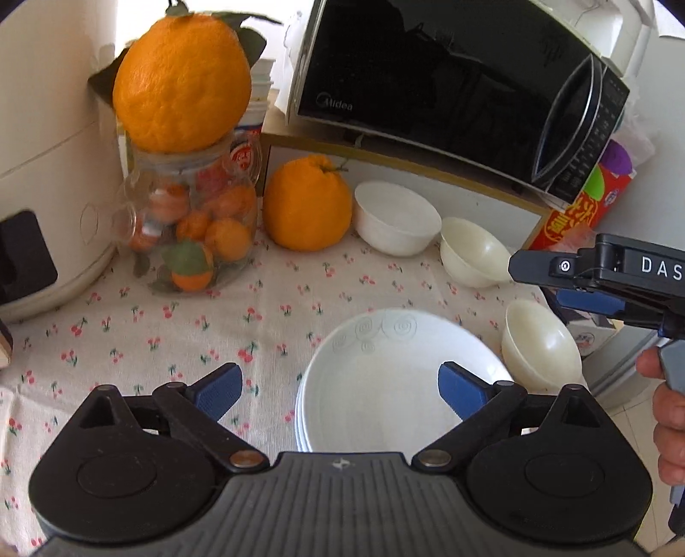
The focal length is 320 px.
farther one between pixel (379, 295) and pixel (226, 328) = pixel (379, 295)
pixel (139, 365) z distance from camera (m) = 0.199
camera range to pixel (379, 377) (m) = 0.245
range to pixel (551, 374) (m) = 0.298
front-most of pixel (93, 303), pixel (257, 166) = pixel (93, 303)
